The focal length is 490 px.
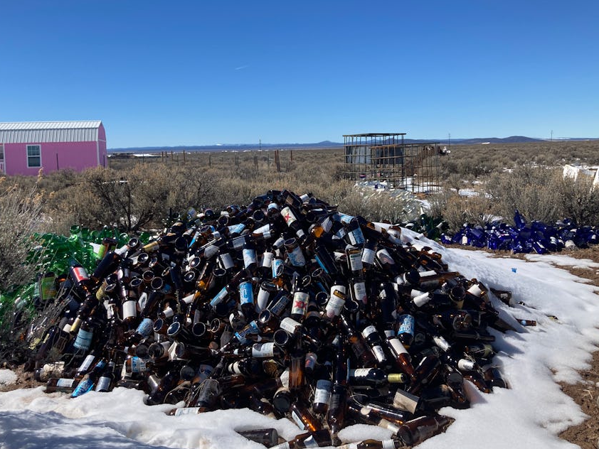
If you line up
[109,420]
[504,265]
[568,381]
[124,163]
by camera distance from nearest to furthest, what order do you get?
1. [109,420]
2. [568,381]
3. [504,265]
4. [124,163]

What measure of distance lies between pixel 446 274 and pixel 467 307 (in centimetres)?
45

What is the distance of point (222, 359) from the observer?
466 centimetres

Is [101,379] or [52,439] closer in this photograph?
[52,439]

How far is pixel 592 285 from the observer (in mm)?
7771

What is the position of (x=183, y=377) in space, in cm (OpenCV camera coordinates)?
(-110, 145, 461)

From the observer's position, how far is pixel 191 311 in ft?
16.9

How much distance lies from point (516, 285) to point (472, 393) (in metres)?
2.89

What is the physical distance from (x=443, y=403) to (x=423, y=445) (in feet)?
2.11

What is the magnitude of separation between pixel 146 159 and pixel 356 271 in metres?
53.6

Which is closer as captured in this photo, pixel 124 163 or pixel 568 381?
pixel 568 381

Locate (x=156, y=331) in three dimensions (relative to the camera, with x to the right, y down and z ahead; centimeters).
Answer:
(-146, 110, 497)

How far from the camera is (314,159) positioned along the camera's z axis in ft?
164

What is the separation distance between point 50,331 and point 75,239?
2.30 metres

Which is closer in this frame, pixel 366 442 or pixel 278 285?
pixel 366 442

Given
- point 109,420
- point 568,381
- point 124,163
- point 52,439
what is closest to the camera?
point 52,439

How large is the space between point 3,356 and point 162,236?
9.05 ft

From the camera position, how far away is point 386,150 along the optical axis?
21.6 meters

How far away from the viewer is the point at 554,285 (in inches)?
283

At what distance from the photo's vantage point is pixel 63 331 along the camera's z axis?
531 centimetres

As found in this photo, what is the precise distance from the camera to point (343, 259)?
17.7ft

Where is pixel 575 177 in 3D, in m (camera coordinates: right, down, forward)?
(7.64, -1.32, 13.80)

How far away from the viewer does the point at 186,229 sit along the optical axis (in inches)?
263
